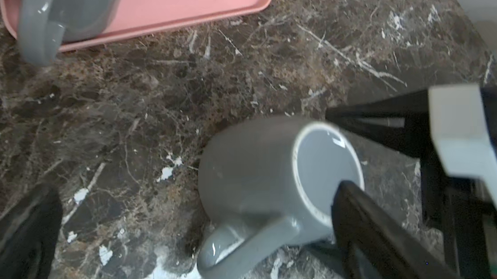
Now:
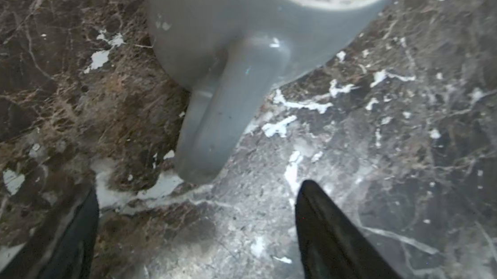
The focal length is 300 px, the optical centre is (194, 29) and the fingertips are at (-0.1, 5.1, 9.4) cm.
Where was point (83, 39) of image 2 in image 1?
[158, 157]
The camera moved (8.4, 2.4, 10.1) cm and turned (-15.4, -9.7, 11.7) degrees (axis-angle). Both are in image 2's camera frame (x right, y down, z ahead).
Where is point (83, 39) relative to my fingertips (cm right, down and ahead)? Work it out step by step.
Same point in image 1: (158, 157)
Lens distortion: small
Without the rotation = (158, 157) rotated by (15.4, 9.7, -11.7) degrees = (227, 69)
Shift in x = 227 − 83 = 144 px
Pixels from centre = 227 − 194 = 33 px
Depth = (focal length × move right − pixels from centre × move ahead) ÷ shift = (300 × 8.4 − 33 × 10.1) ÷ 144 = (2520 − 333.3) ÷ 144 = 2186.7 ÷ 144 = 15.2 cm
Right of the camera = (x − centre x) × depth ÷ focal length = (83 − 194) × 15.2 ÷ 300 = -5.6 cm
Down from the camera = (y − centre y) × depth ÷ focal length = (39 − 29) × 15.2 ÷ 300 = 0.5 cm
From the fingertips = (right, down, depth) − fingertips = (-5.6, 0.5, 15.2) − (-0.1, 5.1, 9.4) = (-5.5, -4.6, 5.8) cm
Is that point where the fingertips would close? no
